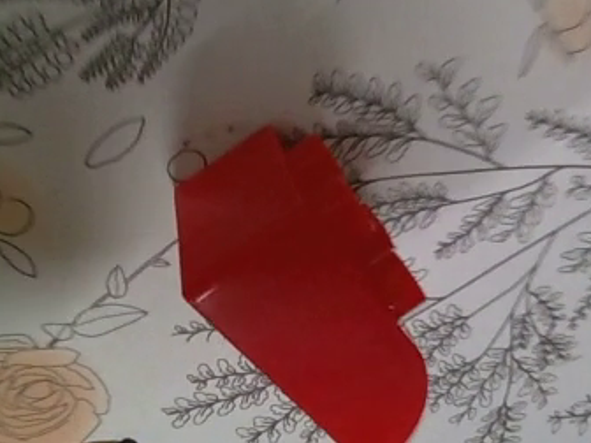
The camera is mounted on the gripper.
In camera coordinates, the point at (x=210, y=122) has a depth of 0.11 m.
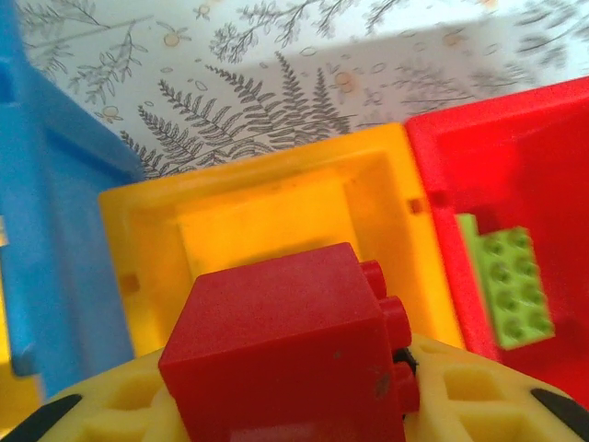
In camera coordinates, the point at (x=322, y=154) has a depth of 0.14 m.
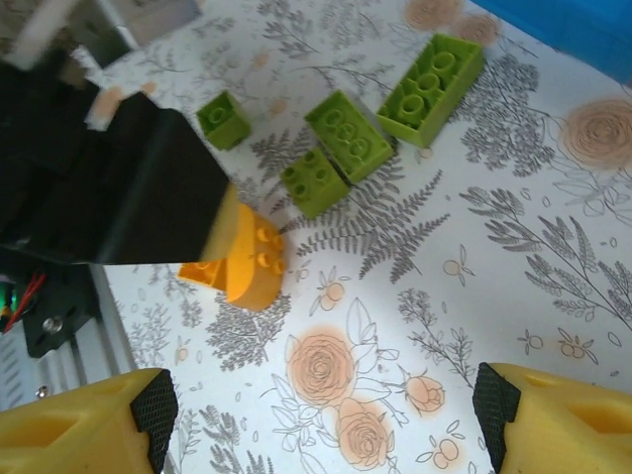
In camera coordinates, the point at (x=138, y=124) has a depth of 0.14 m.
